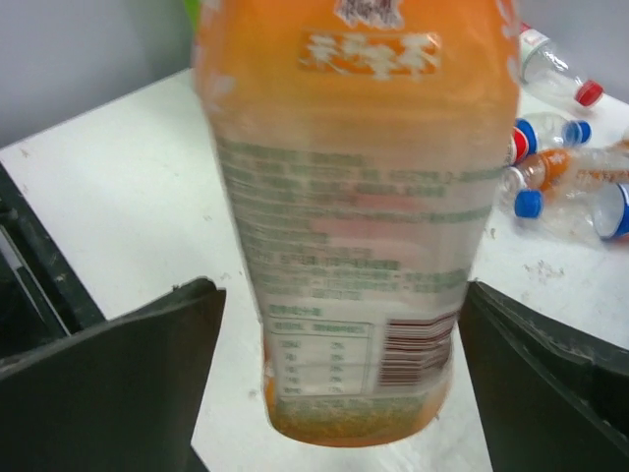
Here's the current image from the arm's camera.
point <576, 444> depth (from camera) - 7.0 centimetres
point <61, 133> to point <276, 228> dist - 62.1 centimetres
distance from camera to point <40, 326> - 40.9 centimetres
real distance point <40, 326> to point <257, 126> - 42.5 centimetres
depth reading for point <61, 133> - 59.5 centimetres
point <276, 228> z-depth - 8.7 centimetres
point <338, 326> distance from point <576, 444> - 5.3 centimetres
